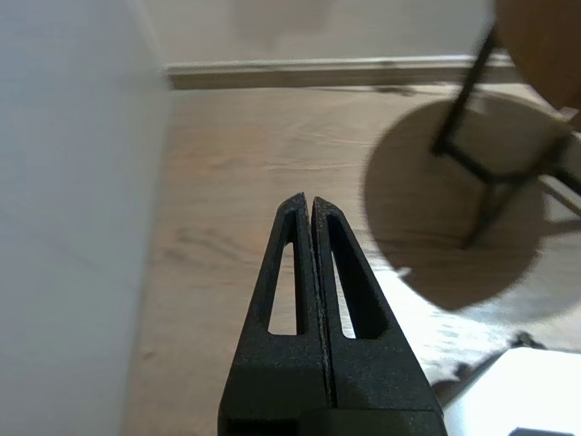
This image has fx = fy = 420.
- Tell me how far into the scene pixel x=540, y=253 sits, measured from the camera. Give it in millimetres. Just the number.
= 824
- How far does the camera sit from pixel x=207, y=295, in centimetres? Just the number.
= 83.3
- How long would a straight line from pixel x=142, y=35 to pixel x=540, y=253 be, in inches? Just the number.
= 35.3
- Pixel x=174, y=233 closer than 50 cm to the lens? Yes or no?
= no
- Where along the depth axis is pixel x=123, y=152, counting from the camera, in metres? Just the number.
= 0.769
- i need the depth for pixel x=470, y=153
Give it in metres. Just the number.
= 0.913
